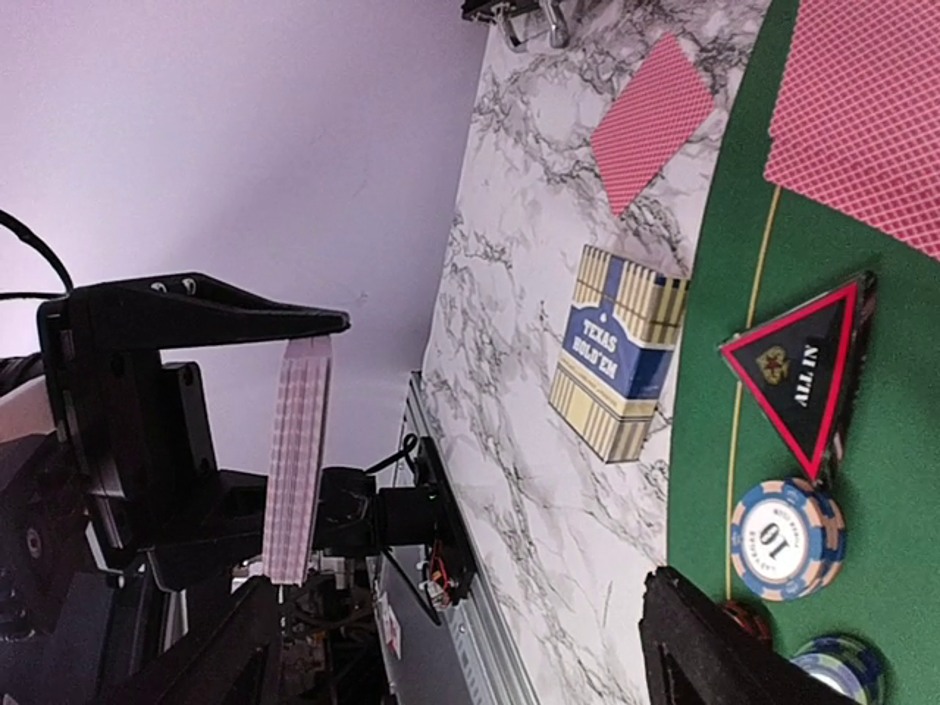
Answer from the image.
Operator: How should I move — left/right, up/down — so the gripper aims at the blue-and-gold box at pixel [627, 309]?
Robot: Right 74 mm / up 10 mm
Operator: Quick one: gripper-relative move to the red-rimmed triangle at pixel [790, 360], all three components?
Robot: Right 105 mm / up 24 mm / forward 60 mm
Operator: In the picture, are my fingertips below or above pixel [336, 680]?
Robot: Above
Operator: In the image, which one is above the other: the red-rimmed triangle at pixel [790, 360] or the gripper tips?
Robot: The red-rimmed triangle at pixel [790, 360]
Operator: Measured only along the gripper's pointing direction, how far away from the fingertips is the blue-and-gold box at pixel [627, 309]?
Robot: Around 137 mm
